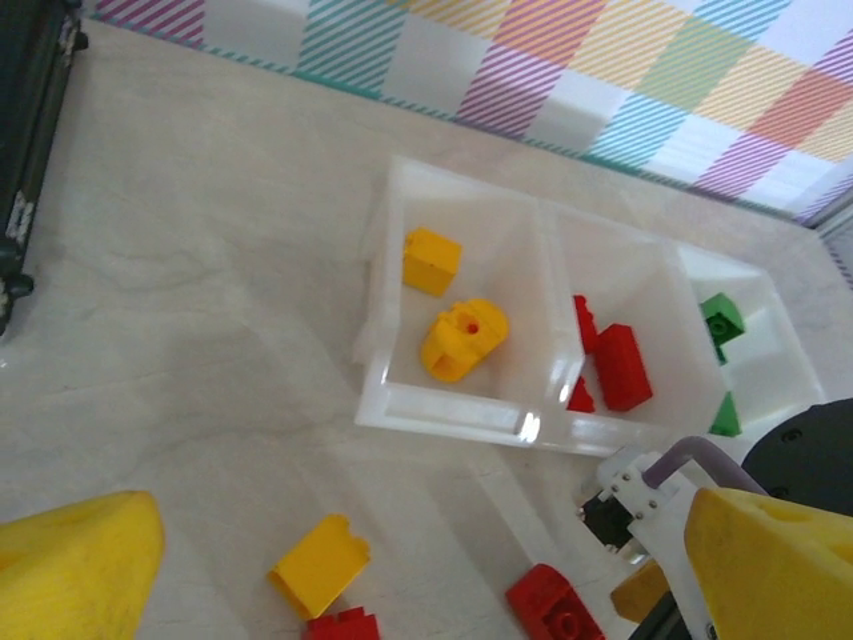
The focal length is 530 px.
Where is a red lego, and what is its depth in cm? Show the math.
Pixel: (623, 379)
Edge pixels: (606, 328), (631, 407)
Span in pixels = √((631 − 606)² + (407 − 328)²) = 83 px
Real span ≈ 6.6 cm
Distance = focal length × real span ÷ span in pixels = 530 × 6.6 ÷ 83 = 42.1 cm
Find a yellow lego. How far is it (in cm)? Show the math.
Pixel: (329, 556)
Edge pixels: (300, 543), (343, 588)
Span in pixels = √((343 − 300)² + (588 − 543)²) = 62 px
Real span ≈ 3.0 cm
Distance = focal length × real span ÷ span in pixels = 530 × 3.0 ÷ 62 = 25.6 cm
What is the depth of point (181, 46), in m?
0.46
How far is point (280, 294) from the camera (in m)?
0.36
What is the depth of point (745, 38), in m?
0.53
